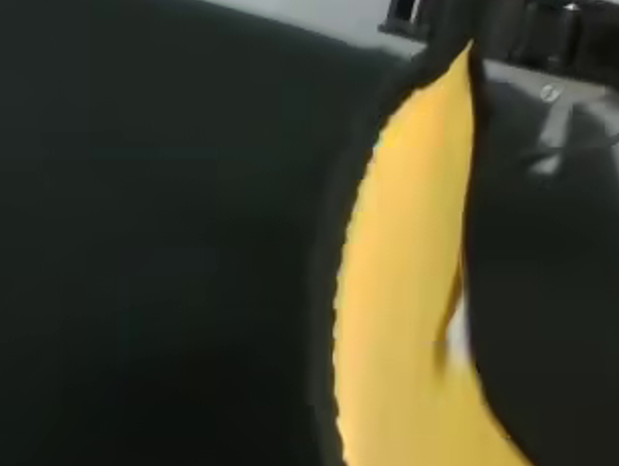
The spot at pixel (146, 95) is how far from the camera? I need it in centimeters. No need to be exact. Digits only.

76

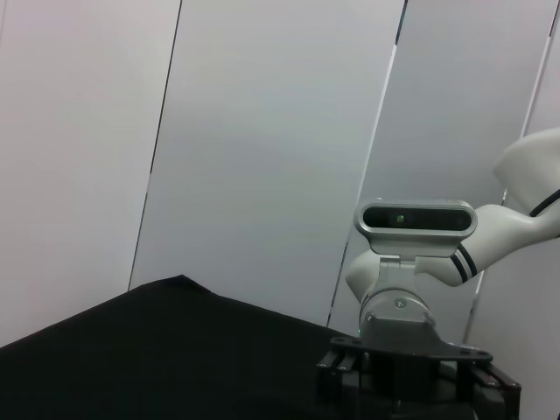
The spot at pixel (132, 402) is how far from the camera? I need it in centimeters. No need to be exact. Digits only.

61

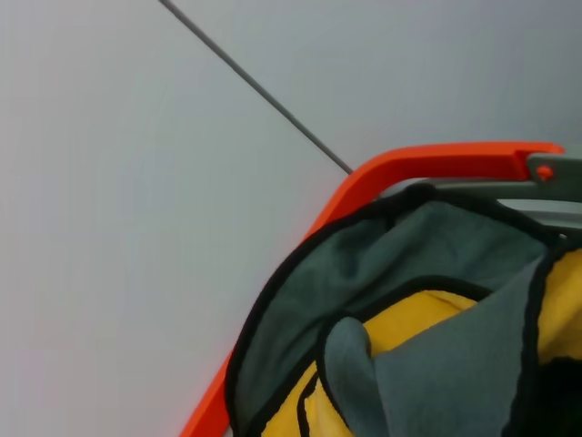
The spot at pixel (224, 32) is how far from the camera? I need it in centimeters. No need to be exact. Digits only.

46

